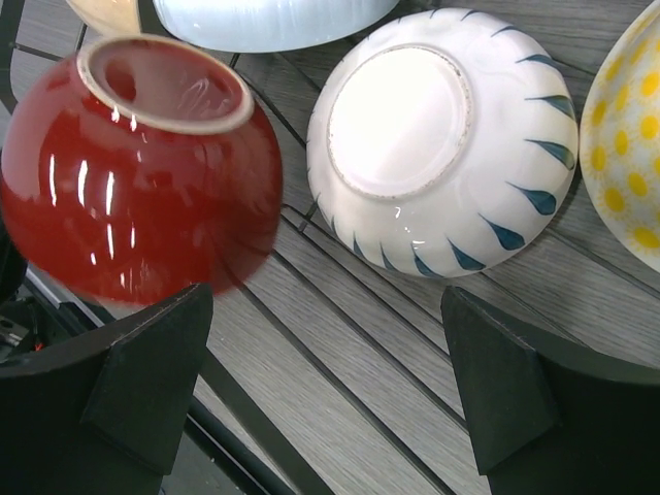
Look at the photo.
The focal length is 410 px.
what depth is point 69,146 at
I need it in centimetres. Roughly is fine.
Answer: 12 cm
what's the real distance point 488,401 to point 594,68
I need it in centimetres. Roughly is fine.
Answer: 15 cm
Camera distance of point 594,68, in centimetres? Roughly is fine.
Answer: 17 cm
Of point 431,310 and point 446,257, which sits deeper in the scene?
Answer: Point 431,310
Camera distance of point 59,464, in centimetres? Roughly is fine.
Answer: 7 cm
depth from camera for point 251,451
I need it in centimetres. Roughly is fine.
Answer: 28 cm
